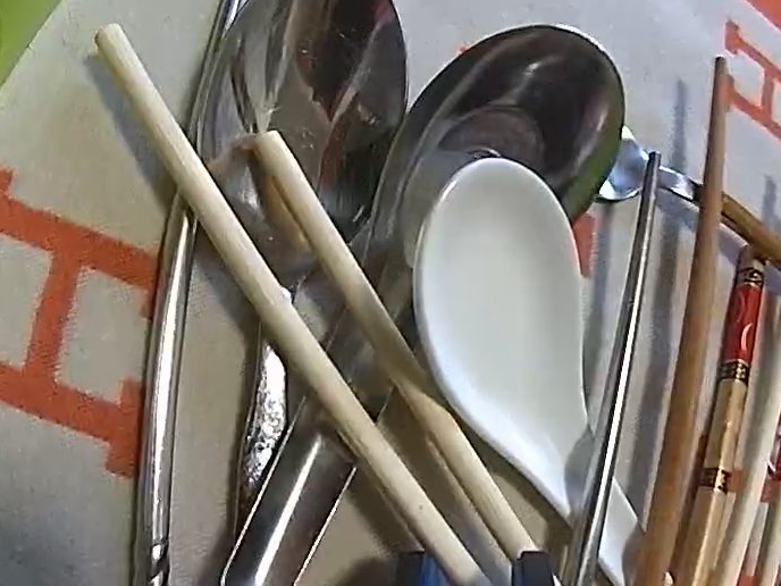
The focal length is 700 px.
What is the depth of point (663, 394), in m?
0.17
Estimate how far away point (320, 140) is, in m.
0.12
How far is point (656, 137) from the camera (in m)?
0.18
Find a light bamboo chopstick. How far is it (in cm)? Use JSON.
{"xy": [305, 357], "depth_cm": 12.0}
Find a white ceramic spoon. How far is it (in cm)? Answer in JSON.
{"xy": [501, 331], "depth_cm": 13.0}
